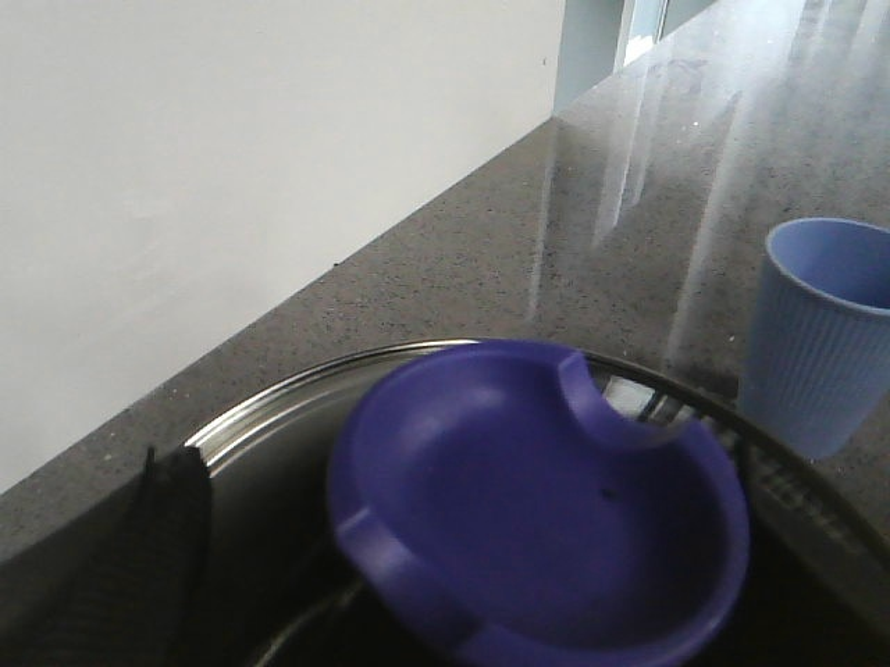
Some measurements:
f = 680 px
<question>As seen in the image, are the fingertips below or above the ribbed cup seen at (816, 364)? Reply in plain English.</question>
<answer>The fingertips appear below the ribbed cup seen at (816, 364) in the image.</answer>
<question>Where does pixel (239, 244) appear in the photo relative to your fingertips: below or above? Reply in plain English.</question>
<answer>Pixel (239, 244) appears above the fingertips in the photo.</answer>
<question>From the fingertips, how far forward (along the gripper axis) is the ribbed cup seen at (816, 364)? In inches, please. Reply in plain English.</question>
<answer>Looking down the gripper's axis, the fingertips are behind the ribbed cup seen at (816, 364) by 7.5 in.</answer>
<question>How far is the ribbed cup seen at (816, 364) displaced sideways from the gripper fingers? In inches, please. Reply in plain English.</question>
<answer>The left/right gap between the gripper fingers and the ribbed cup seen at (816, 364) measures 6.9 in to the right.</answer>
